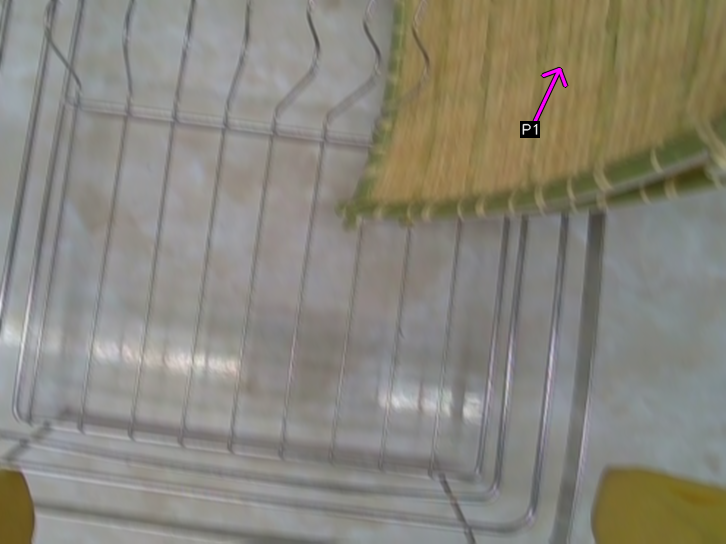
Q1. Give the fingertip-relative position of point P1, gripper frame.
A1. I'd say 0.103 metres right, 0.048 metres up and 0.182 metres forward.

